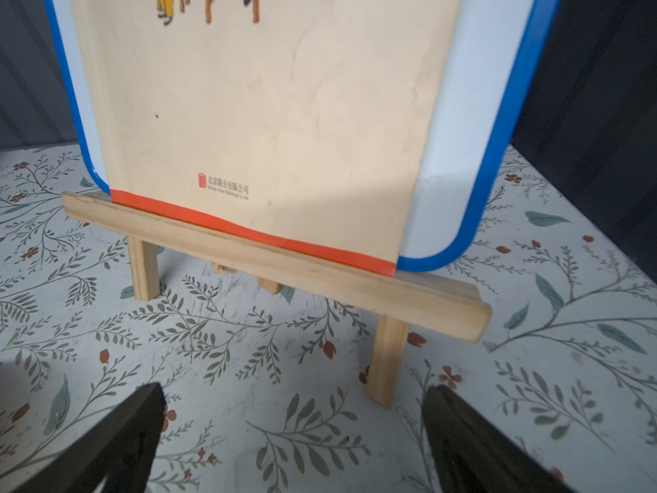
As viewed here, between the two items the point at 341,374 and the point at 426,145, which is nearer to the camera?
the point at 426,145

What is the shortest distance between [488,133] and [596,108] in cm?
33.7

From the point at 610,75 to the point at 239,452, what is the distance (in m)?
0.46

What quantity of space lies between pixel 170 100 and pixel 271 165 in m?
0.06

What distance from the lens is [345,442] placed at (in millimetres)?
156

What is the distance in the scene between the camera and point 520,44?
89mm

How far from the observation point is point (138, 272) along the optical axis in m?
0.18

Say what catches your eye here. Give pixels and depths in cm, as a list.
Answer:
- board (469, 127): 10.0 cm
- easel (276, 264): 12.8 cm
- book (276, 106): 10.3 cm

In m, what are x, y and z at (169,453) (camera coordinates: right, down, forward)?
(-0.089, 0.107, 0.146)

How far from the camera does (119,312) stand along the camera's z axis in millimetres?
196

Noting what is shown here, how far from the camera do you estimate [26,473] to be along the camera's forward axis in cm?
13.4

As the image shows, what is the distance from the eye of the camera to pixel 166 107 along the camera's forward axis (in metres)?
0.12

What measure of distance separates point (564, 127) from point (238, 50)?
1.346ft

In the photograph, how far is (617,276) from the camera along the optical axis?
0.23 m

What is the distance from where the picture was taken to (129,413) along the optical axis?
73mm

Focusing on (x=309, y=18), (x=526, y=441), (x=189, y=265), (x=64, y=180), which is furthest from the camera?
(x=64, y=180)

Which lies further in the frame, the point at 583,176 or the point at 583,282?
the point at 583,176

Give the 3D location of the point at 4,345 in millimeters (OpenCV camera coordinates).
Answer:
(-238, 68, 176)
